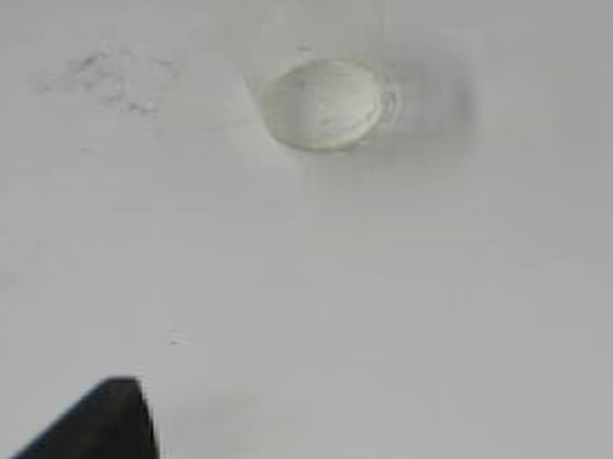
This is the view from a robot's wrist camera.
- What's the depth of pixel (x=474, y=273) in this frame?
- roughly 40.2 centimetres
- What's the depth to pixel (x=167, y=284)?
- roughly 42.1 centimetres
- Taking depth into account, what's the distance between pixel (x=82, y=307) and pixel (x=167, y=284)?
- roughly 3.2 centimetres
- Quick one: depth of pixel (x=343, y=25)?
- roughly 39.9 centimetres
